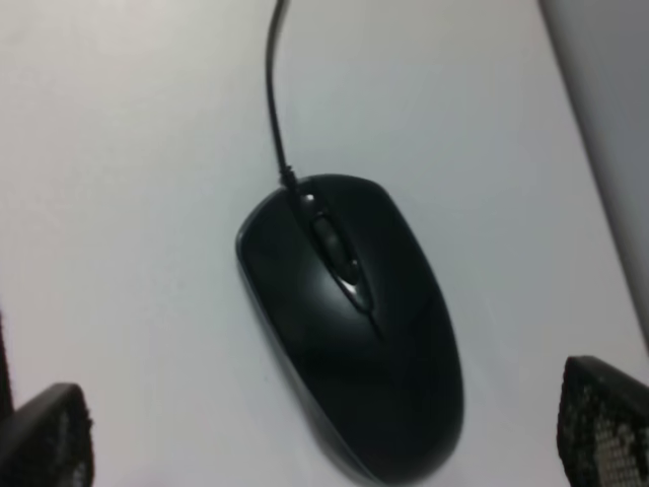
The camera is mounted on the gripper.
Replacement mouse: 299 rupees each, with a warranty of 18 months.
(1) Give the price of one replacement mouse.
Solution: One replacement mouse costs 299 rupees.
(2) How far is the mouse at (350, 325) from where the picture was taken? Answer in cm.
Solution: From the lens, the mouse at (350, 325) is about 19.5 centimetres away.
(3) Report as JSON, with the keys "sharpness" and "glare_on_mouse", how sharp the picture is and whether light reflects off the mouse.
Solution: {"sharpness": "slightly soft", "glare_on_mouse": true}
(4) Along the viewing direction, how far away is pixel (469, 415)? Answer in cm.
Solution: Pixel (469, 415) lies at roughly 24.7 centimetres from the camera.
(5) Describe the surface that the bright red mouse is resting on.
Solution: The mouse is black, not red, and it rests on a plain, pale surface.
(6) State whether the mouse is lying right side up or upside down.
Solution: Right side up
